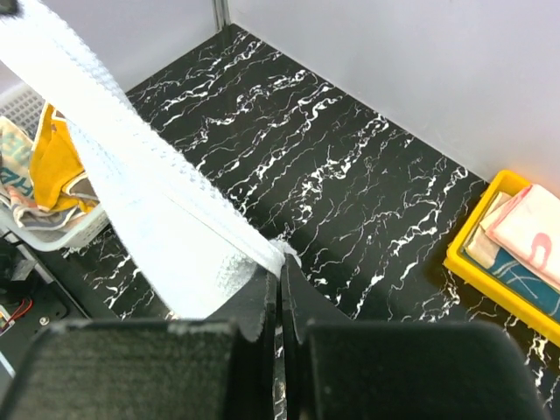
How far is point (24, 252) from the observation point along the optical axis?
0.632 m

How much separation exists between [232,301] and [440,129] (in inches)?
30.13

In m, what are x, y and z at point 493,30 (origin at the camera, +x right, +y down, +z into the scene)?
(0.333, -0.292, 0.538)

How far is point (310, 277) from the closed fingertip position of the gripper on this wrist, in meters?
0.497

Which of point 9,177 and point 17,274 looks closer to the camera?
point 17,274

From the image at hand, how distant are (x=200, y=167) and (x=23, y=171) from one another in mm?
340

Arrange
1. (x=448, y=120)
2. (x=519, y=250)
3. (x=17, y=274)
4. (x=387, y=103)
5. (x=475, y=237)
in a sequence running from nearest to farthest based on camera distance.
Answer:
(x=17, y=274) < (x=519, y=250) < (x=475, y=237) < (x=448, y=120) < (x=387, y=103)

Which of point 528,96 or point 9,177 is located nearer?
point 528,96

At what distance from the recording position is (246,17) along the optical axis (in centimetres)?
91.2

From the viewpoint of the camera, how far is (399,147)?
0.776m

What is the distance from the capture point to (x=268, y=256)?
122 millimetres

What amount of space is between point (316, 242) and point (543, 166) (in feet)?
1.473

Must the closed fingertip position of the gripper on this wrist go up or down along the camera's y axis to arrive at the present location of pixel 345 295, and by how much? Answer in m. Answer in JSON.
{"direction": "down", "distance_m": 0.128}

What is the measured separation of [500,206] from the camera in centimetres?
64.7

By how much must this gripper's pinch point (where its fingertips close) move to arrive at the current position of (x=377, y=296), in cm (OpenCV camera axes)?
(17.3, 13.0, 47.3)

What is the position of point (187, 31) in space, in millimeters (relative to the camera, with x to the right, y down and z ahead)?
(-255, -484, 905)

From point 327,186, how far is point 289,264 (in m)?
0.611

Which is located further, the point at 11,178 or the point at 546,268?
the point at 11,178

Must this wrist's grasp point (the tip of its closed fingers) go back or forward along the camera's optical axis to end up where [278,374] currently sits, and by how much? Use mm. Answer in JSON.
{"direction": "back", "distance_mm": 52}

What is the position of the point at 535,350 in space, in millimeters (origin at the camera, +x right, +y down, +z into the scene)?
(437, 237, 588)

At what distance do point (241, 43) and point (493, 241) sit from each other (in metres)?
0.772

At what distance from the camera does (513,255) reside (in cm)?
61.3

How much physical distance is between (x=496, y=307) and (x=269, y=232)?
0.442 meters

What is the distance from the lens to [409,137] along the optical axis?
790mm

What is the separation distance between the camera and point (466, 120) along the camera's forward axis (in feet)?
2.223

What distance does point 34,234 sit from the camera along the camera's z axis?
0.543 meters

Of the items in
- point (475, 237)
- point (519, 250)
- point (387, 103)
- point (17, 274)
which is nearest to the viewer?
point (17, 274)
